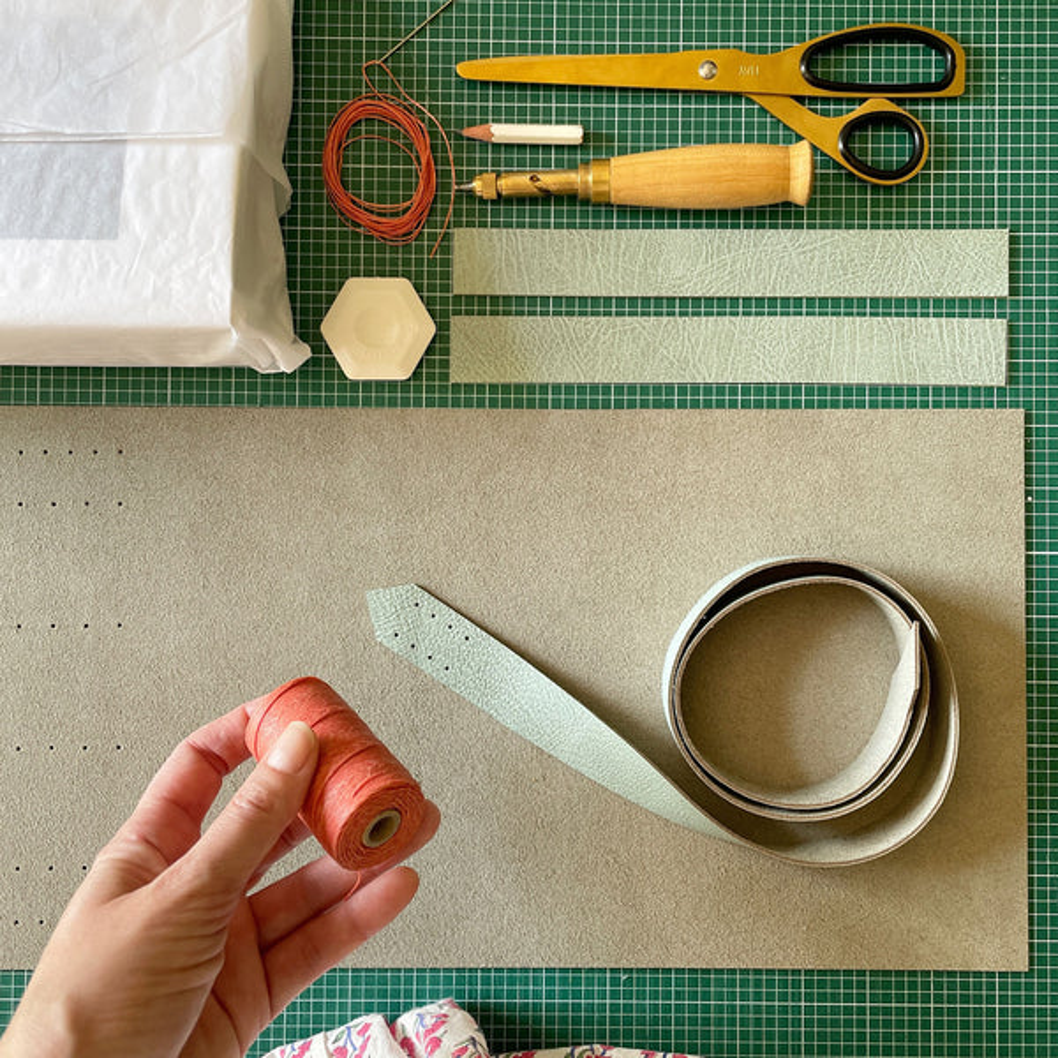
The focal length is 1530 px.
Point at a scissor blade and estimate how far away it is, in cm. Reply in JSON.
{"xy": [596, 69], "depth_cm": 69.3}
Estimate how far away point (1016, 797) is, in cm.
69.6
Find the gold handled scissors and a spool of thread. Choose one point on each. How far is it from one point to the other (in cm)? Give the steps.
Gold handled scissors: pixel (769, 87), depth ≈ 69.5 cm
Spool of thread: pixel (342, 776), depth ≈ 56.2 cm
Offset in the image plane ≈ 34.0 cm
Depth offset = 69.5 - 56.2 = 13.3 cm
Total distance = sqrt(offset in the image plane^2 + depth offset^2) = sqrt(34.0^2 + 13.3^2) = 36.5 cm
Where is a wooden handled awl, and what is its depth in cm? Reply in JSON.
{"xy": [670, 178], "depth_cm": 67.9}
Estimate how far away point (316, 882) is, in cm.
62.7
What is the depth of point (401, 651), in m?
0.690
